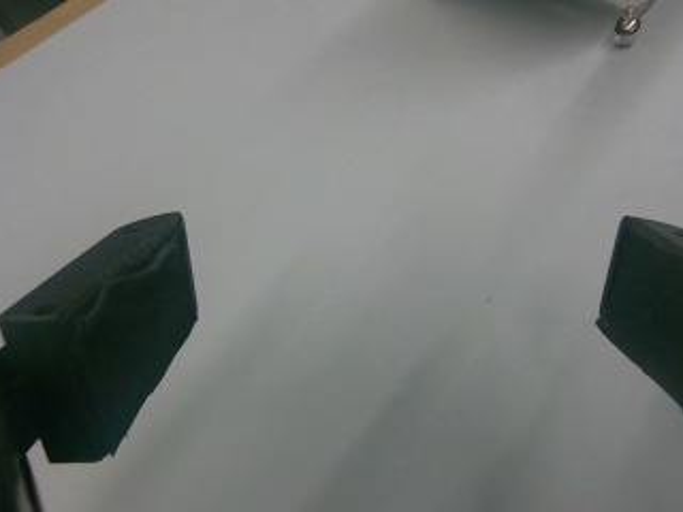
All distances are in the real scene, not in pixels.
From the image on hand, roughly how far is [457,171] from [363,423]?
0.332 feet

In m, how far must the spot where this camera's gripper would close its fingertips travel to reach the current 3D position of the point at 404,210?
0.070

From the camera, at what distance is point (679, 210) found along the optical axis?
0.147 meters

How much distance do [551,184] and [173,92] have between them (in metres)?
0.202

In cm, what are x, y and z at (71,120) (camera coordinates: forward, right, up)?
(26.6, -15.0, 7.6)

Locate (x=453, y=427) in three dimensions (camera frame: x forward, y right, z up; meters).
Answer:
(0.127, 0.031, -0.048)

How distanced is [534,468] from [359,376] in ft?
0.178

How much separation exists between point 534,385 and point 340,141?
12.8 centimetres

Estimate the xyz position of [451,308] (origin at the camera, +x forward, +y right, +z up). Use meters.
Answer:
(0.148, 0.036, -0.017)

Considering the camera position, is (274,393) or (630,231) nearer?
(630,231)

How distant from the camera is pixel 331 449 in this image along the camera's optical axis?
132mm

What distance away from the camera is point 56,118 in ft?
0.888

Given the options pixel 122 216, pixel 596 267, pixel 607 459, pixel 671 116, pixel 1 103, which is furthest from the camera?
pixel 1 103

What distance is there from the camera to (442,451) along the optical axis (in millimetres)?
124

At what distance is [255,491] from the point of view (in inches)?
5.13

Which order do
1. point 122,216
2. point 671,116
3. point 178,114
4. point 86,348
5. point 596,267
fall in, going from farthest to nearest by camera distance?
point 178,114 → point 122,216 → point 671,116 → point 596,267 → point 86,348

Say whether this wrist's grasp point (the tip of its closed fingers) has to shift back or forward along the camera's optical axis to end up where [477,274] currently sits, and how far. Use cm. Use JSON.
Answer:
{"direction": "forward", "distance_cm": 4.5}

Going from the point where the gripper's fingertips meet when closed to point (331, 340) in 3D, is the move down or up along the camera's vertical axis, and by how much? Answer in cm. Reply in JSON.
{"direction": "down", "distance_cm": 3.2}

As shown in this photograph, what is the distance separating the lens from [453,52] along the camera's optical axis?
222 millimetres

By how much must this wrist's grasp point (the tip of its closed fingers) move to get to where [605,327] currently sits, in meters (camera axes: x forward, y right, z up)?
(-0.017, 0.043, -0.019)

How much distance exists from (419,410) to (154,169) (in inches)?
6.56

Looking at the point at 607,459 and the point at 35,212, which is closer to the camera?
the point at 607,459

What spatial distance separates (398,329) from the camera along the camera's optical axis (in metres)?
0.148

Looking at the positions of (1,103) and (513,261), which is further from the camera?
(1,103)

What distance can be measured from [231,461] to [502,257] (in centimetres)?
10.6

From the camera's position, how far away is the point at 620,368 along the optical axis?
0.409ft

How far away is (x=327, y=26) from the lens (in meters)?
0.261
